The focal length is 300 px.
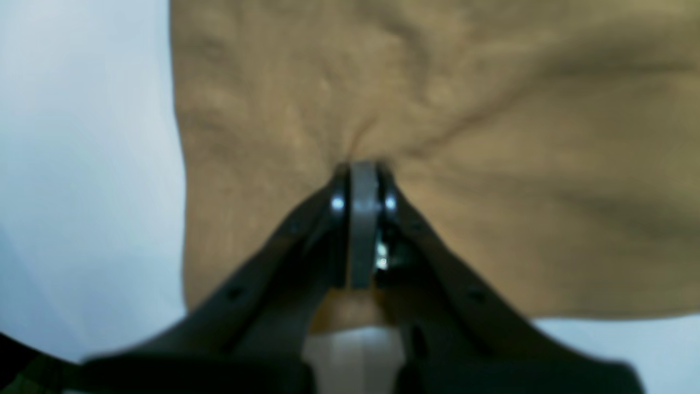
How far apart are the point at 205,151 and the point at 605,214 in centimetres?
17.0

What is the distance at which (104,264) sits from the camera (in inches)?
5.47

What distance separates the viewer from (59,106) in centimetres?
12.1

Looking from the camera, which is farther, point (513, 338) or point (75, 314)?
point (75, 314)

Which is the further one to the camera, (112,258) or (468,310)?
(112,258)

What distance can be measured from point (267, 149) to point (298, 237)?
59mm

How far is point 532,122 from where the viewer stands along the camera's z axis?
0.121 meters

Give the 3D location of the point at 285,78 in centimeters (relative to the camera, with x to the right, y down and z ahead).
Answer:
(-2.8, -4.9, 11.9)

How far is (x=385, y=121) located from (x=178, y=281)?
119mm

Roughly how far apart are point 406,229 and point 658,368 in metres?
0.143

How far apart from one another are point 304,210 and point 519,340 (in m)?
0.066

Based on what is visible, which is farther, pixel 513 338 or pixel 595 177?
pixel 595 177

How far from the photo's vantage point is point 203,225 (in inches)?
5.20

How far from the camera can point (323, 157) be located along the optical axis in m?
0.129

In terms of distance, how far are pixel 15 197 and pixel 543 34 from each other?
9.28 inches

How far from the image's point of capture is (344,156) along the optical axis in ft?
0.417

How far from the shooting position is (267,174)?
0.131 metres

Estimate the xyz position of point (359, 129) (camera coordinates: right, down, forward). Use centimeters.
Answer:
(0.1, -3.0, 12.5)

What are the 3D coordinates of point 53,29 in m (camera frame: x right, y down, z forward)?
(-0.119, -0.067, 0.114)

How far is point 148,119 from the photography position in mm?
119

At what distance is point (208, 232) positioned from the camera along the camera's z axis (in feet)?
0.436
